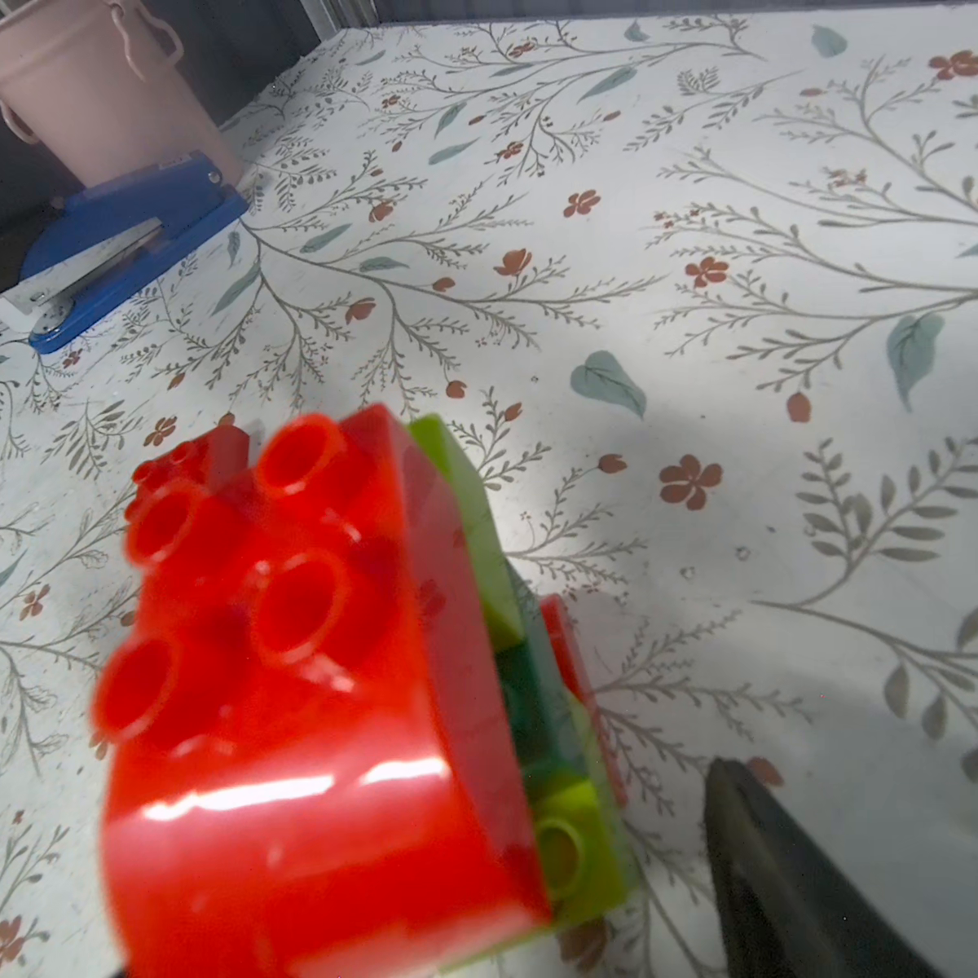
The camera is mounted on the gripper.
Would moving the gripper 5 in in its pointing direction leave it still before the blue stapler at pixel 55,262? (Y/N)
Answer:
Y.
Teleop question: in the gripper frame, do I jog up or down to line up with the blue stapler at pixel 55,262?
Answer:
Up.
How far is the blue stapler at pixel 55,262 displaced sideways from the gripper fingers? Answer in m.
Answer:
Left by 0.277 m.
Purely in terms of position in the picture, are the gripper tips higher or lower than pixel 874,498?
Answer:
Lower.
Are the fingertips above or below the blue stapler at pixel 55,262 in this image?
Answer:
Below.
